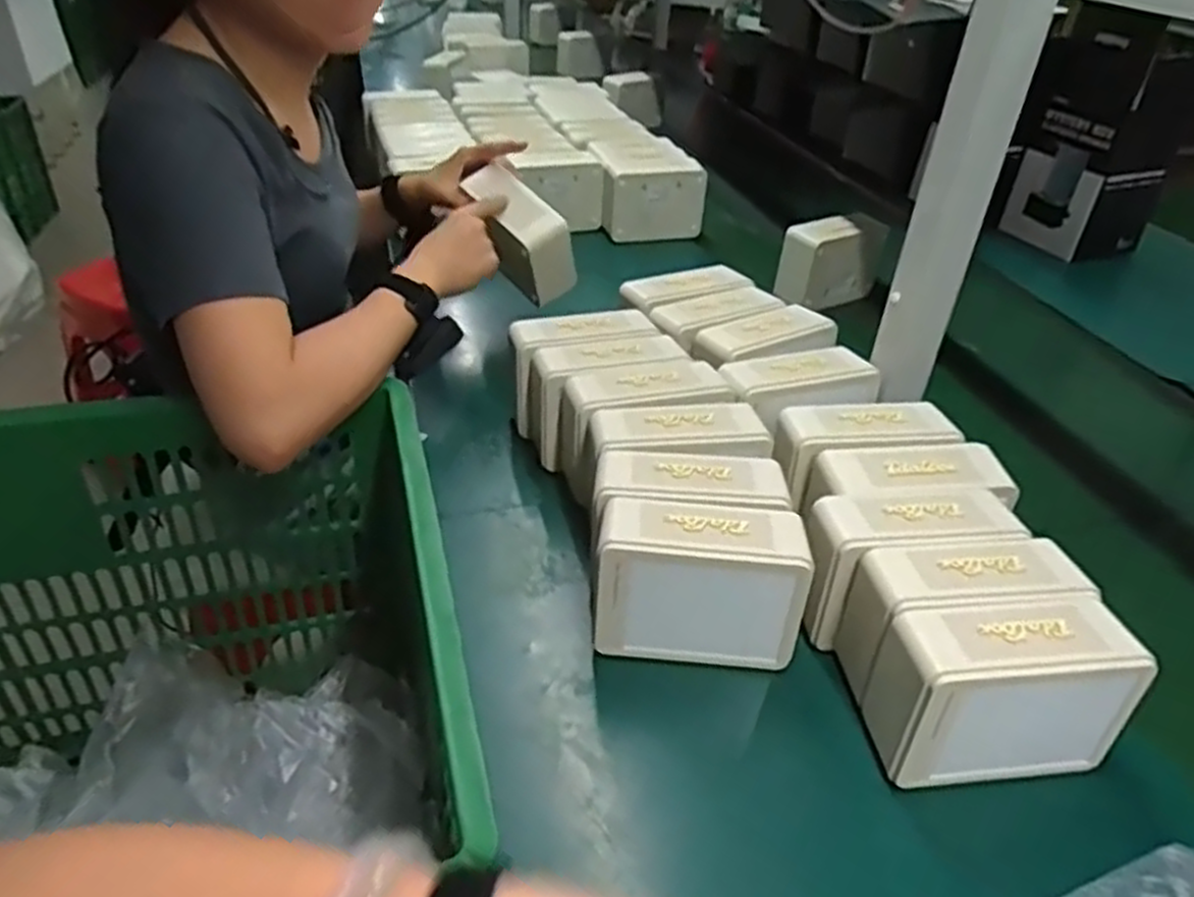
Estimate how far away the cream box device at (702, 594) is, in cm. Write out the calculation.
Opposite edges: (592, 583), (811, 583)
Actual size ~ 15.0 cm
Apparent size = 811 - 592 = 219 px
Focal length ~ 810 px
Distance = focal length * actual size / apparent size = 810 * 15.0 / 219 = 55.5 cm
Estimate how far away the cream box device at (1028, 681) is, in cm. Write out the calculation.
Opposite edges: (861, 702), (1156, 673)
Actual size ~ 18.0 cm
Apparent size = sqrt((1156 - 861)**2 + (702 - 673)**2) = 296 px
Distance = focal length * actual size / apparent size = 810 * 18.0 / 296 = 49.3 cm
